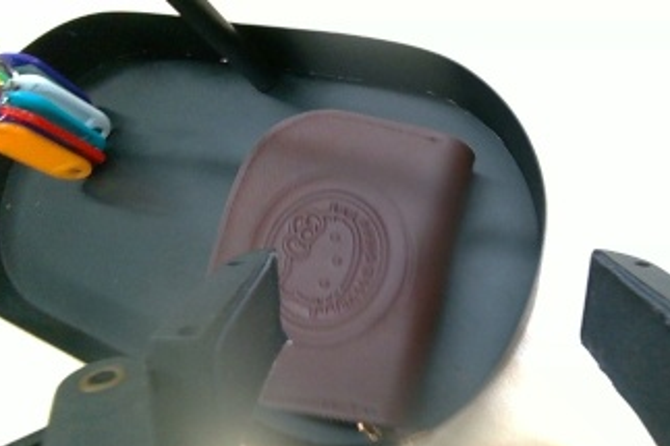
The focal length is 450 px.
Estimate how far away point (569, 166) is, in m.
0.17
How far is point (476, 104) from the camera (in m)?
0.17
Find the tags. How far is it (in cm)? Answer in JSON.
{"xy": [40, 125], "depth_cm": 20.1}
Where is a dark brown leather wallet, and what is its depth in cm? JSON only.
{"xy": [357, 258], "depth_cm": 16.8}
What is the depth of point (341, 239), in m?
0.17
